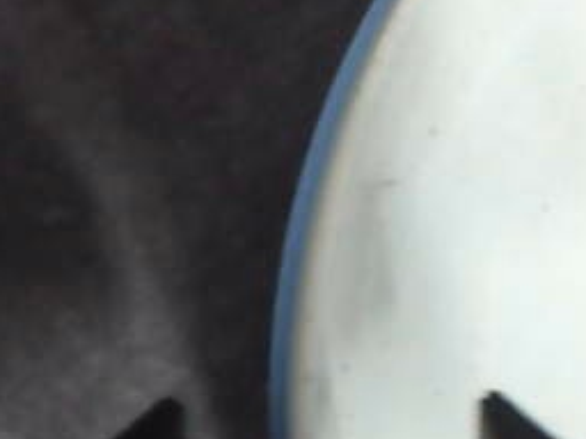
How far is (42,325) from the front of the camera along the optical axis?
14.8 cm

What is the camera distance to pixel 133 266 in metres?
0.151

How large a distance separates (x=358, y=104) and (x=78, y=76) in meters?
0.041

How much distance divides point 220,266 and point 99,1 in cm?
4.2

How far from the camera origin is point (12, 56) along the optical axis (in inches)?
5.66

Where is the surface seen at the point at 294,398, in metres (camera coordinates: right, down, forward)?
(0.000, 0.023, 0.135)

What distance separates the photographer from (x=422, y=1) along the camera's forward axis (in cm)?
13.7

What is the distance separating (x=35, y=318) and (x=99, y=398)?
0.015 meters

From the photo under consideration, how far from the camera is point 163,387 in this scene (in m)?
0.154

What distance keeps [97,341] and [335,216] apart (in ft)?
0.131

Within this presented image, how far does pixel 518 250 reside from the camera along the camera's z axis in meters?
0.161

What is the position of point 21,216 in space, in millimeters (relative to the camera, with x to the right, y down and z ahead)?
(-37, -1, 146)

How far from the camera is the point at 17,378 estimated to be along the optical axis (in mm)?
147

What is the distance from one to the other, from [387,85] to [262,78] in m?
0.024

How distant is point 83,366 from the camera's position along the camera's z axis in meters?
0.150

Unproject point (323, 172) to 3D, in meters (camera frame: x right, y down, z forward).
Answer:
(0.004, -0.006, 0.135)

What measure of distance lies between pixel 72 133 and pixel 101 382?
36 millimetres

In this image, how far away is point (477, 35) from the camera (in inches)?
5.92
